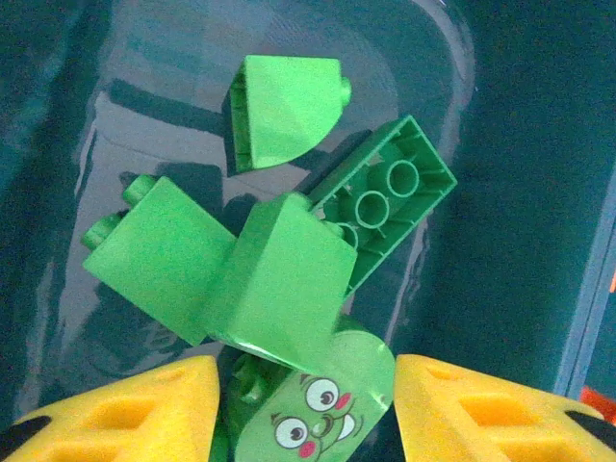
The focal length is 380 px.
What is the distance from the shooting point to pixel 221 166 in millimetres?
133

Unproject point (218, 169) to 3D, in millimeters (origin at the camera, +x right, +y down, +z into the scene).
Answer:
(-30, -22, 133)

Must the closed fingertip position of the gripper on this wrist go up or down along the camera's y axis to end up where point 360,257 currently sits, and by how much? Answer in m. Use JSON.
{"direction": "up", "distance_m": 0.026}

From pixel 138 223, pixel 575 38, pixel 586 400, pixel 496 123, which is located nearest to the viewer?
pixel 138 223

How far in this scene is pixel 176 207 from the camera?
0.328 feet

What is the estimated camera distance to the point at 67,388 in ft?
0.407

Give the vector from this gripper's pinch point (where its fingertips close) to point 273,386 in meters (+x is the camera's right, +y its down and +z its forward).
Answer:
(-0.010, 0.012, 0.024)

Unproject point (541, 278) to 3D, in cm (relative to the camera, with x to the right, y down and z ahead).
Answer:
(7.5, 1.5, 11.7)

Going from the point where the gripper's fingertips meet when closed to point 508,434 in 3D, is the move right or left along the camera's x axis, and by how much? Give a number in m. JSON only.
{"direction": "right", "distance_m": 0.031}

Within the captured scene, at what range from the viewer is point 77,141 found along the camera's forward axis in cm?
11.6

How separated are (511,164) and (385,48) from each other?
0.214 ft

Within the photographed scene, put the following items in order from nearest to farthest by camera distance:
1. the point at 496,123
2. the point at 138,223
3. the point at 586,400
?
1. the point at 138,223
2. the point at 496,123
3. the point at 586,400

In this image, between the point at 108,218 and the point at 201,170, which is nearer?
the point at 108,218

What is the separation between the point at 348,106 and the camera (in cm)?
14.5

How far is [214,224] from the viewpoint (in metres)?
0.103

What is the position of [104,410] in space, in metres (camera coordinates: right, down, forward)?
(-0.036, 0.033, 0.068)

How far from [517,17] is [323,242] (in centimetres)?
11.1

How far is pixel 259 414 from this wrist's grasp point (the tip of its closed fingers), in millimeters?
32

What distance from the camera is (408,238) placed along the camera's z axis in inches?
6.23

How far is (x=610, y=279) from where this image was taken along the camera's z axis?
0.106 m

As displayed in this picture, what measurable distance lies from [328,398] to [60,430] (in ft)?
0.262

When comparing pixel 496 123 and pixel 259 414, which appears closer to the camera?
pixel 259 414

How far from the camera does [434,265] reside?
0.516 ft

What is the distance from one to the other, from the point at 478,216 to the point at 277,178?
3.08 inches

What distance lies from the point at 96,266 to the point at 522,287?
12.7cm

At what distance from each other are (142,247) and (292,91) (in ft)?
0.194

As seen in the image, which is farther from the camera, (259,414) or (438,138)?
(438,138)
